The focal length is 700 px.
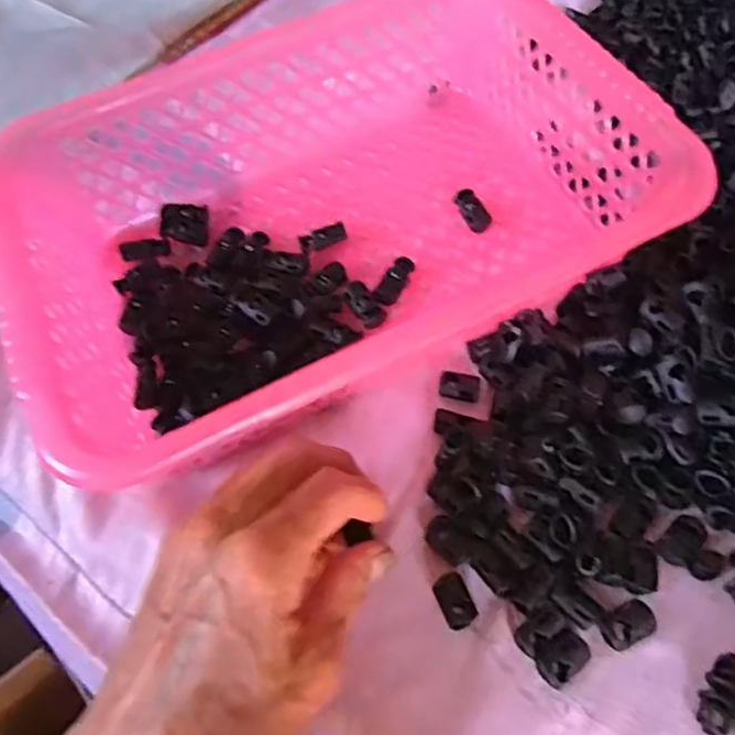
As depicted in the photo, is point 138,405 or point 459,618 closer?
point 459,618

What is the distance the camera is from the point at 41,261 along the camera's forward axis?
33.0cm

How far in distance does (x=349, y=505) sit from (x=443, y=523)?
0.186ft

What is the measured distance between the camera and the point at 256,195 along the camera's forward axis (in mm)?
409

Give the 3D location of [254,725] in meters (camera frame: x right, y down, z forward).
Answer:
(-0.034, 0.107, 0.222)

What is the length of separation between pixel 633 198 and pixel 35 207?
0.297m

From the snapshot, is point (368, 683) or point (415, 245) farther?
point (415, 245)

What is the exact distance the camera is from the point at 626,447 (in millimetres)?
292

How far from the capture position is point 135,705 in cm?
22.4

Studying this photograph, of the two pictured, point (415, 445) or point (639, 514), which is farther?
point (415, 445)

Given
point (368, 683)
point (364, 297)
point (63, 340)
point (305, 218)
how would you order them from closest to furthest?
point (368, 683)
point (63, 340)
point (364, 297)
point (305, 218)

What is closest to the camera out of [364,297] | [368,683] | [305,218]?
[368,683]

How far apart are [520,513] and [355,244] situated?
16.9cm

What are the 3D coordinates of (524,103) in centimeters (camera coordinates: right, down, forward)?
(9.2, -15.4, 39.3)

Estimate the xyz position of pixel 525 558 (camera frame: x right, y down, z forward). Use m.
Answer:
(0.064, 0.076, 0.287)

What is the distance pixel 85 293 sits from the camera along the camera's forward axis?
35.5cm

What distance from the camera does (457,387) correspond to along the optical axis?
33.1 centimetres

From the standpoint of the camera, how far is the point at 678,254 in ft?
1.115

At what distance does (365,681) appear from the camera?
275 mm

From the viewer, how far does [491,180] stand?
0.401m

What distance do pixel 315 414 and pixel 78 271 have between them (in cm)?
14.5

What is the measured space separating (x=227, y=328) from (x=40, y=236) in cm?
10.0
